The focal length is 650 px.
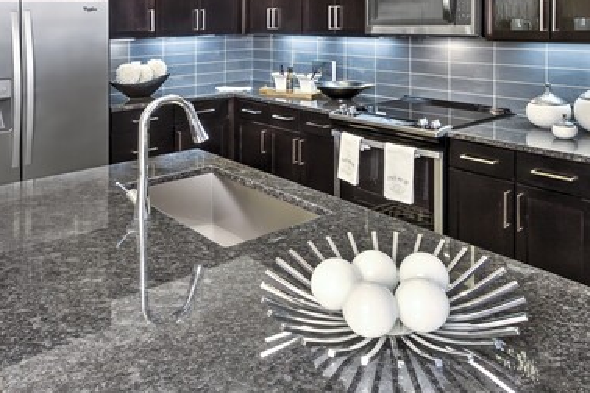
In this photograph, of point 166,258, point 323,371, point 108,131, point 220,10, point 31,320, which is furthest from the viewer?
point 220,10

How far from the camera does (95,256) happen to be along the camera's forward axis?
1719 mm

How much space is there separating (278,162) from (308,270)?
129 inches

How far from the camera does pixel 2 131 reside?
3864 millimetres

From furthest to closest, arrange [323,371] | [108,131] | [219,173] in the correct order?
1. [108,131]
2. [219,173]
3. [323,371]

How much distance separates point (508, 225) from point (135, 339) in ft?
8.17

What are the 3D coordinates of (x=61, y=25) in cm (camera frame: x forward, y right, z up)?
(398, -145, 106)

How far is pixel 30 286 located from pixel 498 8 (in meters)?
3.02

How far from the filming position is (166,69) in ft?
16.2

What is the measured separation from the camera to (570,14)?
3305 mm

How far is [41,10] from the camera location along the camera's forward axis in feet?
12.7

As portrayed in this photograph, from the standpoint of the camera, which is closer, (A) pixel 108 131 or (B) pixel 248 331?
(B) pixel 248 331

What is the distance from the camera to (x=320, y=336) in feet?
4.15

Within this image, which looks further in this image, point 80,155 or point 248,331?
point 80,155

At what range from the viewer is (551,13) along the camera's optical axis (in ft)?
11.1

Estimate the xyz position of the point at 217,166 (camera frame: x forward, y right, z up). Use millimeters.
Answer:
(2750, -329, 130)

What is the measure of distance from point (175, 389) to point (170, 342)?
0.57 feet

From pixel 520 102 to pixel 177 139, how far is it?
2.44m

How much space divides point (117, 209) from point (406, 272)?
1.15 meters

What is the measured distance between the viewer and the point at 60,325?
1.33 meters

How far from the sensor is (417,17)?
3.98 m

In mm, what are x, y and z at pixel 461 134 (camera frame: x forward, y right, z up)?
(3463, 875, 327)

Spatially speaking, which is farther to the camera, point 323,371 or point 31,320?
point 31,320
